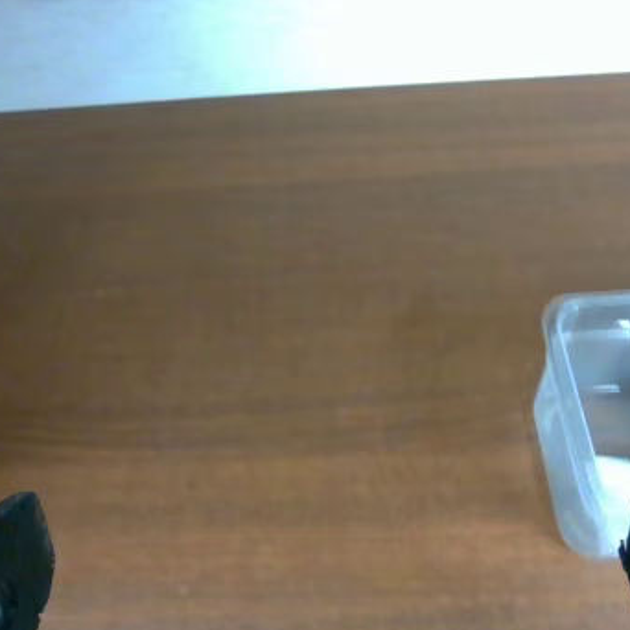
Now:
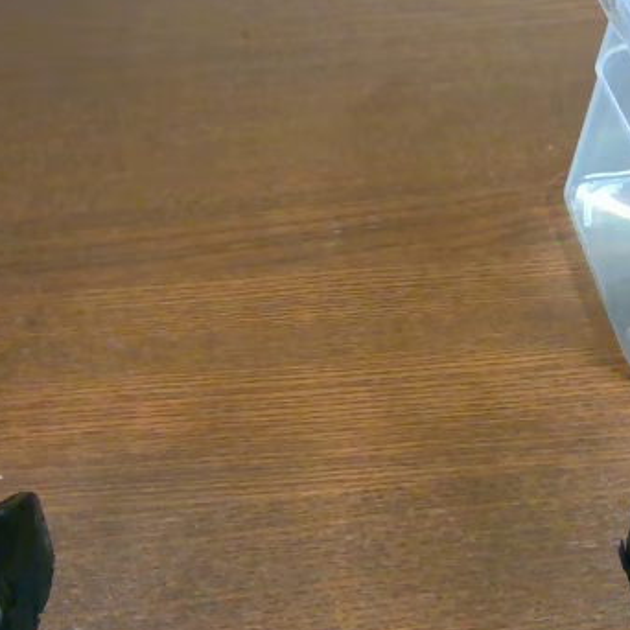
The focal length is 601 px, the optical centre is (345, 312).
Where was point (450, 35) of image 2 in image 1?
[465, 258]
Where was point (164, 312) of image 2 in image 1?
[273, 481]
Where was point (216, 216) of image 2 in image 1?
[303, 409]
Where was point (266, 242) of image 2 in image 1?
[336, 431]
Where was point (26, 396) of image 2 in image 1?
[192, 537]
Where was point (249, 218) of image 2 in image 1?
[325, 412]
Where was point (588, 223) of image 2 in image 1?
[545, 433]
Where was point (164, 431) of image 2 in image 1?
[277, 566]
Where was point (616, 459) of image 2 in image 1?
[547, 600]
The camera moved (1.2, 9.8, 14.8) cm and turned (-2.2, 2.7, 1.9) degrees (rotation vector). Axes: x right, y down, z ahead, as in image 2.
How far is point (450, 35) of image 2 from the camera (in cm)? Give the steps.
Same point in image 1: (465, 258)
Lens distortion: small
With the camera's turn undone = (465, 258) rotated by (2.2, -2.7, -1.9) degrees = (434, 232)
Parallax in y = 232 - 35 = 197 px
Pixels from centre = 232 - 312 = -80 px
Depth = (focal length * move down - pixels from centre * move ahead) / parallax = (601 * 9.8 - (-80) * 14.8) / 197 = (5889.8 - (-1184)) / 197 = 7073.8 / 197 = 35.9 cm
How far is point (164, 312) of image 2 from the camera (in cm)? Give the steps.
Same point in image 1: (273, 481)
Lens distortion: small
With the camera's turn undone = (273, 481) rotated by (2.2, -2.7, -1.9) degrees = (250, 460)
Parallax in y = 460 - 312 = 148 px
Pixels from centre = 460 - 312 = 148 px
Depth = (focal length * move down - pixels from centre * move ahead) / parallax = (601 * 9.8 - 148 * 14.8) / 148 = (5889.8 - 2190.4) / 148 = 3699.4 / 148 = 25.0 cm
